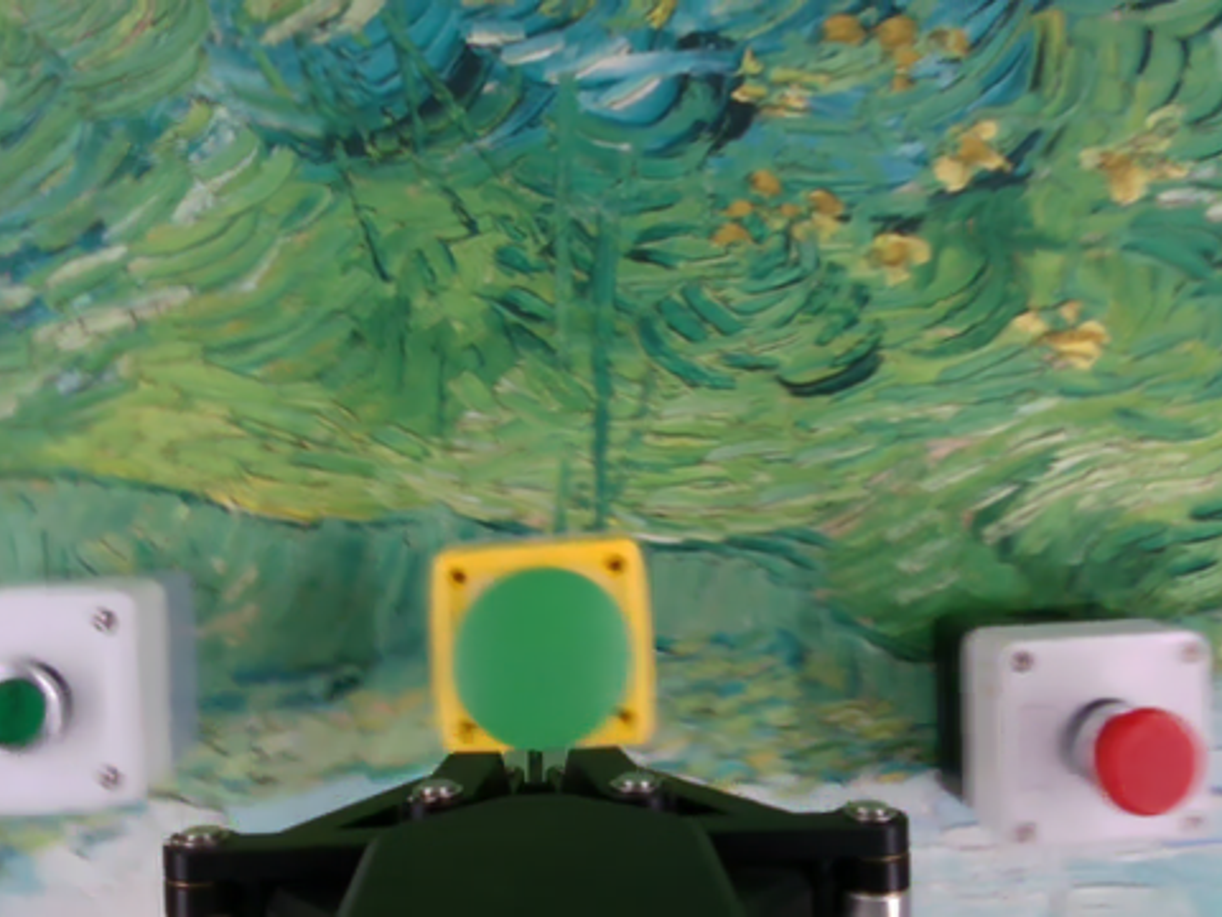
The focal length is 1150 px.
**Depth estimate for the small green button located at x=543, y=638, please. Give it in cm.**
Approximately 37.4 centimeters.

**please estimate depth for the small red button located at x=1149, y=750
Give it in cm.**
Approximately 36.5 centimeters.

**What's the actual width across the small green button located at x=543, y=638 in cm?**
Approximately 5.6 centimeters.

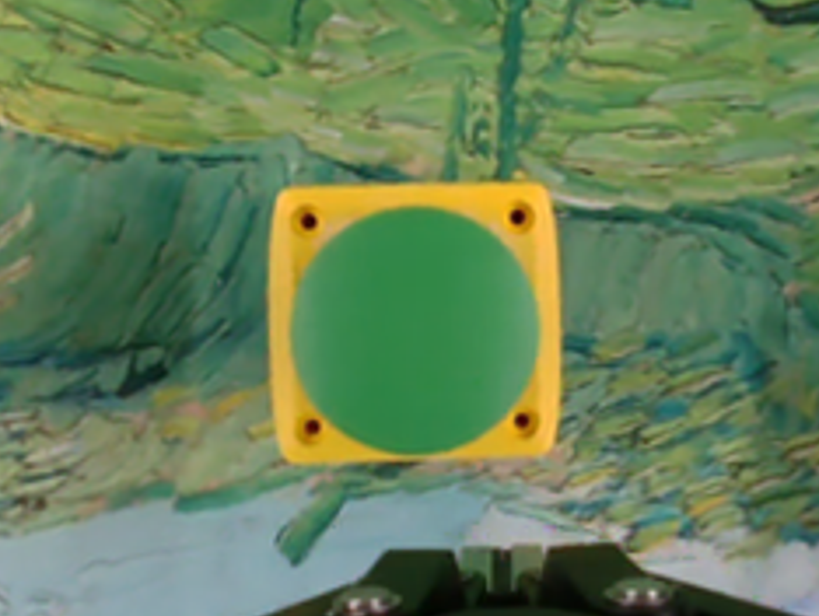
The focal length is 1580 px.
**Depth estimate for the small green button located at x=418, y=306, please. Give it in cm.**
Approximately 38.3 centimeters.

